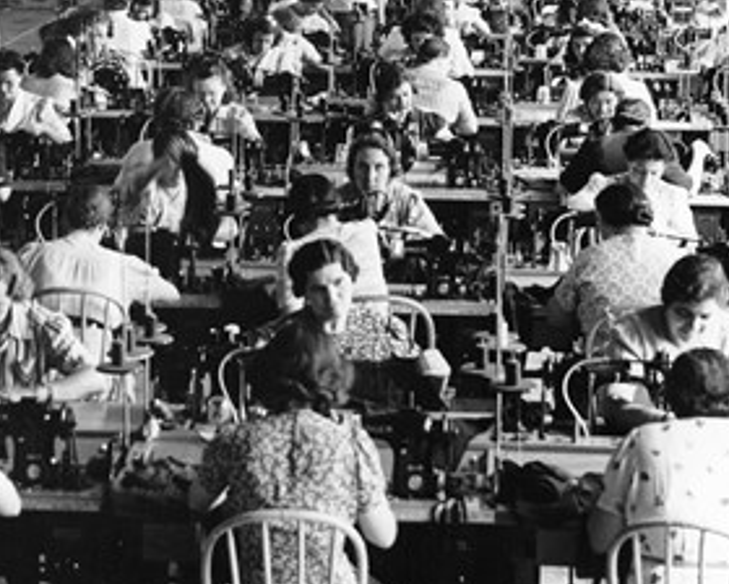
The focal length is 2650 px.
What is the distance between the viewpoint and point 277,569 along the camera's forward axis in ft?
19.2

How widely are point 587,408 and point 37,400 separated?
2100 mm

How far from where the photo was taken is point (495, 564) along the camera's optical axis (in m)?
6.63

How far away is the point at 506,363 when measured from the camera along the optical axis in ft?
25.7

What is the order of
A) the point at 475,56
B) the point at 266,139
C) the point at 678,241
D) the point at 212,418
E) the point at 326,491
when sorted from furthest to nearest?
1. the point at 475,56
2. the point at 266,139
3. the point at 678,241
4. the point at 212,418
5. the point at 326,491

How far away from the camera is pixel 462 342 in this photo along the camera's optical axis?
29.5ft

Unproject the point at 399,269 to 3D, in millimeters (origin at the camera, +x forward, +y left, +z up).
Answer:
(9533, -127, 80)

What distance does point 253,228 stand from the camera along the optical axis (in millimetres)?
9982

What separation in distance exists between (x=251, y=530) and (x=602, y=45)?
822 cm

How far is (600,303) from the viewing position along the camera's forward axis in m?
8.49

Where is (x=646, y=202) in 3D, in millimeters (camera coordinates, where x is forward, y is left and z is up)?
(8697, -931, 296)

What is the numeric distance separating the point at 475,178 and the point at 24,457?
502 centimetres

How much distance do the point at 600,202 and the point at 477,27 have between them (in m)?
9.47

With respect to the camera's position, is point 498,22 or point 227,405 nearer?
point 227,405

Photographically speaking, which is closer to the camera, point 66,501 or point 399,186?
point 66,501

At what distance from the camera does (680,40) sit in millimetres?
19081

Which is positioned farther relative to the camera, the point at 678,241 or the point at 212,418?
the point at 678,241

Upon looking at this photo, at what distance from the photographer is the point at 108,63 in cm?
1480

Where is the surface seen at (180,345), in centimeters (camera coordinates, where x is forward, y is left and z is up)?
(886, 61, -18)

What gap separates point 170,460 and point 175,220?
149 inches

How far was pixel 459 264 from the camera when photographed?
937cm

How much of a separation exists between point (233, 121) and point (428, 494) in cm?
601

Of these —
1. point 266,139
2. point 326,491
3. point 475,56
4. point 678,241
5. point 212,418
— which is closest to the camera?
point 326,491
